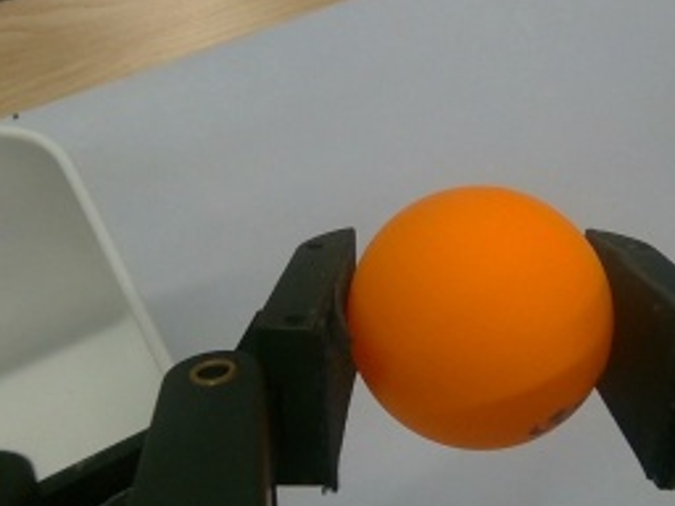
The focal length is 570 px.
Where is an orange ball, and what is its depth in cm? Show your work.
Pixel: (478, 293)
Opposite edges: (349, 317), (610, 317)
Size in the image = 610 - 349 = 261 px
Actual size ~ 4.1 cm
Distance = focal length * actual size / size in the image = 570 * 4.1 / 261 = 9.0 cm
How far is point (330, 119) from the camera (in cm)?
28.6
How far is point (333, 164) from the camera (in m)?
0.275
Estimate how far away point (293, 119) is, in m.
0.284
